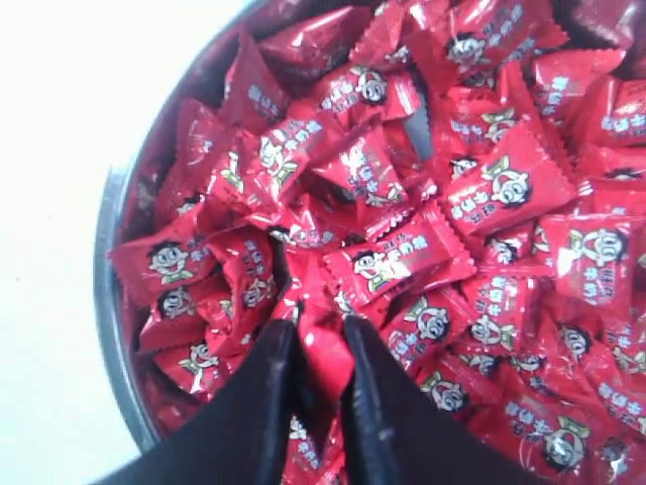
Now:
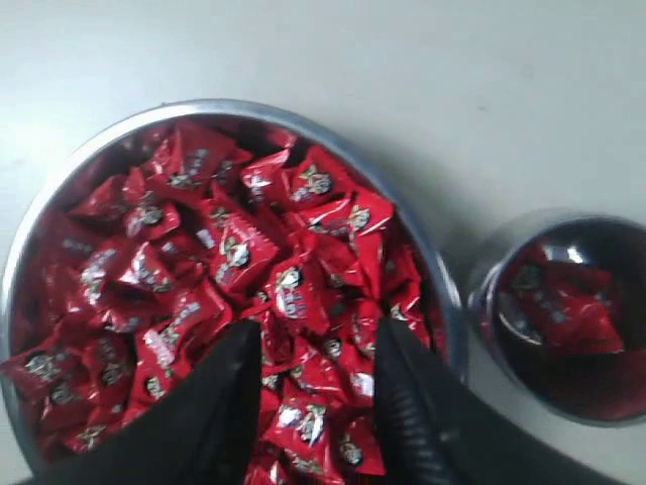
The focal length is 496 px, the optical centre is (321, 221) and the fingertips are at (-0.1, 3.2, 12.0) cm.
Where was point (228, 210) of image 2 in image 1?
[516, 116]
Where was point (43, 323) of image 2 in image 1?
[169, 198]
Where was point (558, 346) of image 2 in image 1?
out of view
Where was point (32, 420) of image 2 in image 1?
[132, 331]
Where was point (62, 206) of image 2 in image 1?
[251, 30]
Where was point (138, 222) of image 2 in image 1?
[353, 93]
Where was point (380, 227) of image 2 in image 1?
out of view
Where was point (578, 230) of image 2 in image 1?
out of view
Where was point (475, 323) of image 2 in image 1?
out of view
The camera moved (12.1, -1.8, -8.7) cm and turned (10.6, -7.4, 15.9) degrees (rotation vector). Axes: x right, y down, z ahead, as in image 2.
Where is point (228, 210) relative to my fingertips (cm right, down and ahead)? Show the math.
In image 1: (516, 116)
Lens distortion: small
With the camera's turn undone = (516, 116) rotated by (-10.6, 7.4, -15.9) degrees = (560, 146)
Parallax in x = 560 - 228 = 332 px
Pixels from centre = 560 - 321 = 239 px
Depth = (focal length * move right - pixels from centre * move ahead) / parallax = (496 * 12.1 - 239 * (-8.7)) / 332 = (6001.6 - (-2079.3)) / 332 = 8080.9 / 332 = 24.3 cm
Right of the camera = (x - centre x) * depth / focal length = (228 - 321) * 24.3 / 496 = -4.6 cm
Down from the camera = (y - centre y) * depth / focal length = (210 - 221) * 24.3 / 496 = -0.5 cm
From the fingertips = (right, down, depth) - fingertips = (-4.6, -0.5, 24.3) - (-0.1, 3.2, 12.0) = (-4.5, -3.7, 12.3) cm
Would the fingertips close on that exact spot? no
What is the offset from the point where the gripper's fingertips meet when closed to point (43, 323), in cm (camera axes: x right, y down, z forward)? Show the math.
In image 1: (169, 198)
Lens distortion: small
With the camera's turn undone = (169, 198) rotated by (-10.6, 7.4, -15.9) degrees = (246, 322)
Parallax in x = 246 - 43 = 203 px
Pixels from centre = 246 - 321 = -75 px
Depth = (focal length * move right - pixels from centre * move ahead) / parallax = (496 * 12.1 - (-75) * (-8.7)) / 203 = (6001.6 - 652.5) / 203 = 5349.1 / 203 = 26.4 cm
Right of the camera ≈ -14.6 cm
Down from the camera ≈ 5.4 cm
From the fingertips = (right, down, depth) - fingertips = (-14.6, 5.4, 26.4) - (-0.1, 3.2, 12.0) = (-14.5, 2.2, 14.4) cm
Would the fingertips close on that exact spot? no
